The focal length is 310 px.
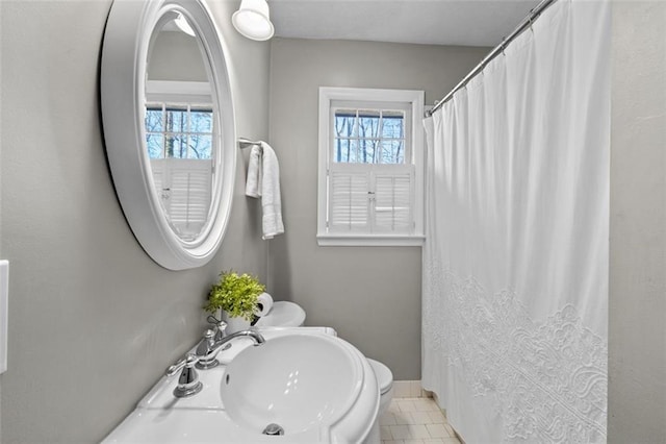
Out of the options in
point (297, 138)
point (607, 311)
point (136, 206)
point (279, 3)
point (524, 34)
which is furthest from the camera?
point (297, 138)

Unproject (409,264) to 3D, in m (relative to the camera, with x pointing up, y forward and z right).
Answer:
(-0.30, 2.18, 0.54)

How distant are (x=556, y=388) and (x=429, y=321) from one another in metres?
1.06

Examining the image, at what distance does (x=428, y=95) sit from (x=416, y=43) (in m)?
0.37

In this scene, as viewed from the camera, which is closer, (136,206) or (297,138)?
(136,206)

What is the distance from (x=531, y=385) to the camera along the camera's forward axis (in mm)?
1076

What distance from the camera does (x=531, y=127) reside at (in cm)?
108

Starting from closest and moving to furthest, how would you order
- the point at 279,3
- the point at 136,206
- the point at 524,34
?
the point at 136,206 → the point at 524,34 → the point at 279,3

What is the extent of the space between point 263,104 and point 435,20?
47.5 inches

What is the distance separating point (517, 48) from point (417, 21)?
41.7 inches

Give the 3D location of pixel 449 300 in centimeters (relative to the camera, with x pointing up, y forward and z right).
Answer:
(-44, 174, 65)

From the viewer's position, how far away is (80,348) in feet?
1.70

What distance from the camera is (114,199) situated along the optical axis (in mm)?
610

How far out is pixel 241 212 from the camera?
4.80 feet

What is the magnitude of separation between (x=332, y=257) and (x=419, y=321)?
770 millimetres

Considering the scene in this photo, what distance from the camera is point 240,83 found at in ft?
4.80

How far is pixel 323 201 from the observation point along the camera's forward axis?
2.14 metres

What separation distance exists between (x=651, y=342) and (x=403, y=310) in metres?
1.61

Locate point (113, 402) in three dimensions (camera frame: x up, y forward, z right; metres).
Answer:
(-0.35, 0.60, -0.43)

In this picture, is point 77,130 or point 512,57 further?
point 512,57

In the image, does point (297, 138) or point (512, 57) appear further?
point (297, 138)

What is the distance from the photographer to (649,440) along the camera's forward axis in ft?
2.01

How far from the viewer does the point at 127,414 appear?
65 centimetres
